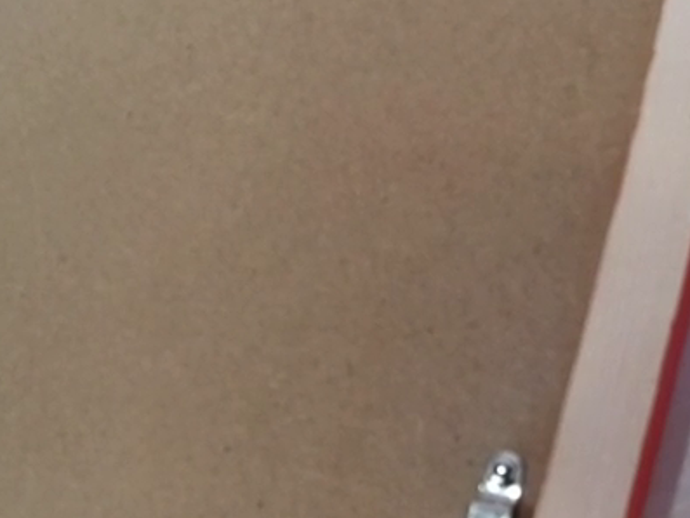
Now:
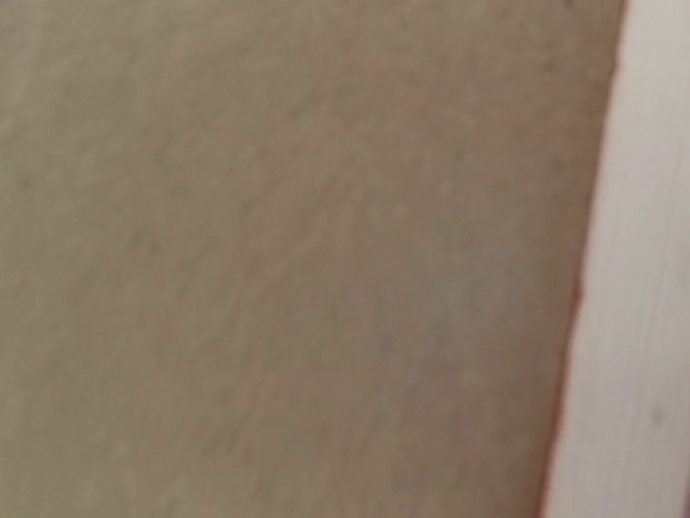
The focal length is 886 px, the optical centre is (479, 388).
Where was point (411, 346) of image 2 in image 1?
[503, 49]
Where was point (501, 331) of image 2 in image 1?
[555, 34]
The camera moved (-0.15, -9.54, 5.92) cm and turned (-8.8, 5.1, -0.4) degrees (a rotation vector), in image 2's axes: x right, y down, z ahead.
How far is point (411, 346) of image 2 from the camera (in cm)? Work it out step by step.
In image 1: (503, 49)
Lens distortion: too large to triangulate
Depth: about 11.2 cm
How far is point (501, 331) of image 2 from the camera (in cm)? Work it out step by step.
In image 1: (555, 34)
Lens distortion: too large to triangulate
Depth: about 10.9 cm
